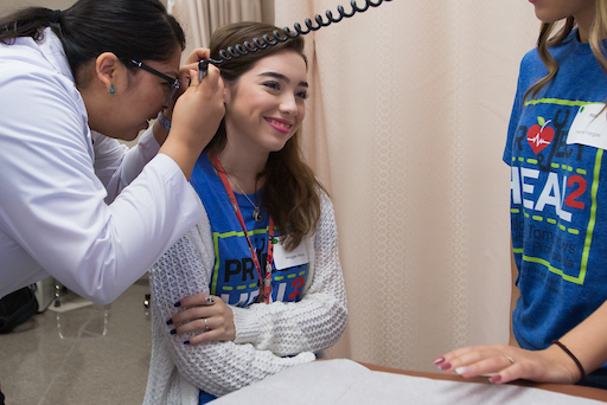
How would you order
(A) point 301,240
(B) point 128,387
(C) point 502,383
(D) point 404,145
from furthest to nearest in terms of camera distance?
(B) point 128,387 > (D) point 404,145 > (A) point 301,240 > (C) point 502,383

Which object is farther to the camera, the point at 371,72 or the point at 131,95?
the point at 371,72

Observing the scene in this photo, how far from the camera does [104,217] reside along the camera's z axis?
0.86 m

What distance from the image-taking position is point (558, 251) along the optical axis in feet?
2.93

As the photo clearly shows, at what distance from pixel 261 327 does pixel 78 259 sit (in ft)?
1.26

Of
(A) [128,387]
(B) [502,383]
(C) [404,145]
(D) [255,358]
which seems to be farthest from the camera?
(A) [128,387]

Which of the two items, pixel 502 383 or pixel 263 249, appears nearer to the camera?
pixel 502 383

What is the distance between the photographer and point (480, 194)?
59.8 inches

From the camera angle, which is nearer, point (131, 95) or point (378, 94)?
point (131, 95)

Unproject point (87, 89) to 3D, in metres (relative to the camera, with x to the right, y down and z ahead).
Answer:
(-0.38, -0.20, 1.09)

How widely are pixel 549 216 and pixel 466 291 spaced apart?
2.39 feet

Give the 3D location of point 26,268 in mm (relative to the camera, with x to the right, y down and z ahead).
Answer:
(-418, 96, 962)

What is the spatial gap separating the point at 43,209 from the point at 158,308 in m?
0.33

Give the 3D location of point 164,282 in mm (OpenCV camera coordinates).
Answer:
(-237, 132, 1085)

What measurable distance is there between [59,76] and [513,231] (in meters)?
0.75

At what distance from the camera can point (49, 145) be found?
84 cm

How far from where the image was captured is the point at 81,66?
3.55 ft

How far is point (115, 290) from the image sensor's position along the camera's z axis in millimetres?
879

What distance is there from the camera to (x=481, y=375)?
2.39 ft

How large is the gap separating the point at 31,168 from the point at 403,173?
1009 millimetres

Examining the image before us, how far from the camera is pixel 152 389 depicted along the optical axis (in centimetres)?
113

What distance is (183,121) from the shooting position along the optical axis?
102cm

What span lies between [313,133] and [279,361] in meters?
0.82
